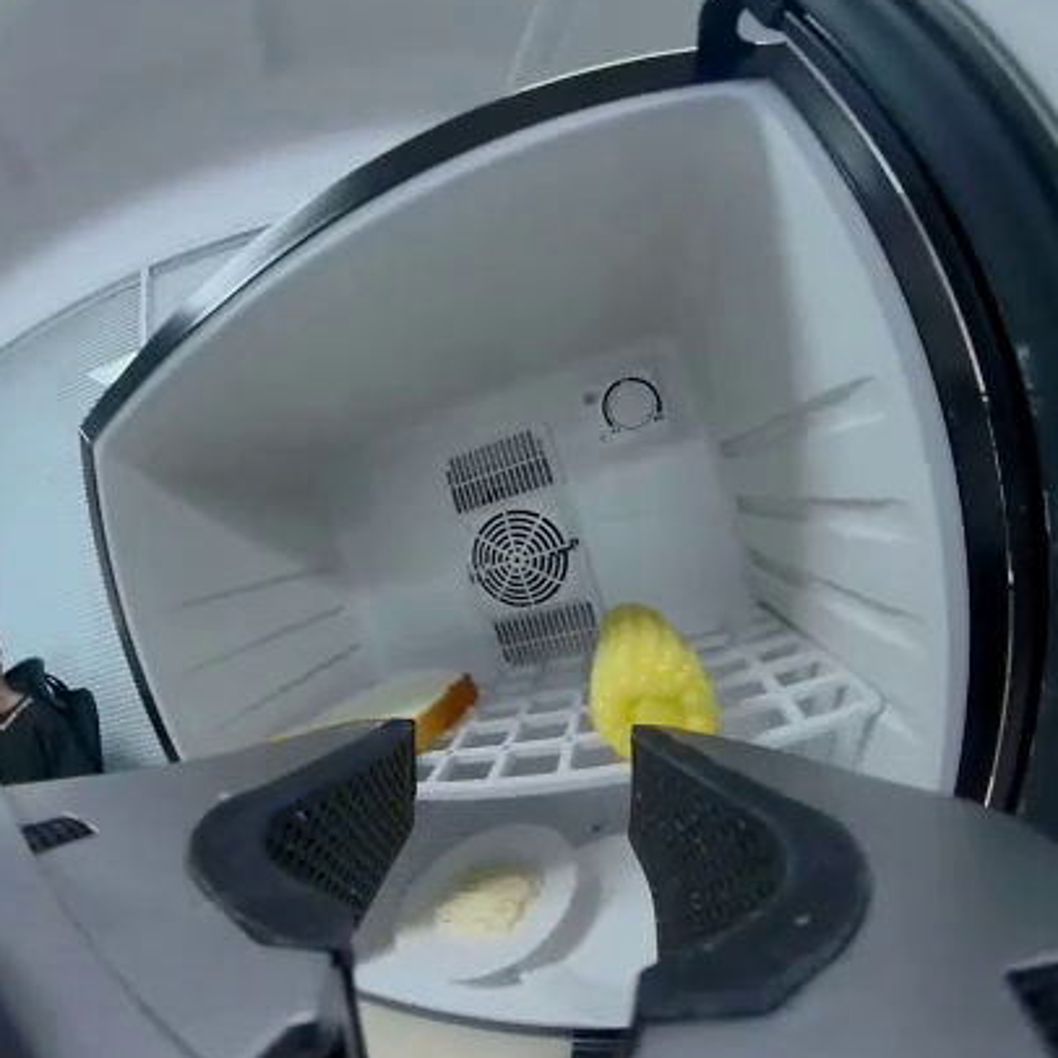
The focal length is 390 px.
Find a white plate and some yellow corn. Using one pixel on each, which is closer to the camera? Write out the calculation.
White plate: pixel (486, 900), depth ≈ 22.5 cm
Yellow corn: pixel (647, 673), depth ≈ 13.4 cm
Depths: 13.4 < 22.5
Closer to the camera: yellow corn
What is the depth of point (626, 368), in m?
0.283
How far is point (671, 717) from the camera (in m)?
0.127
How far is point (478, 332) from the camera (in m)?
0.206
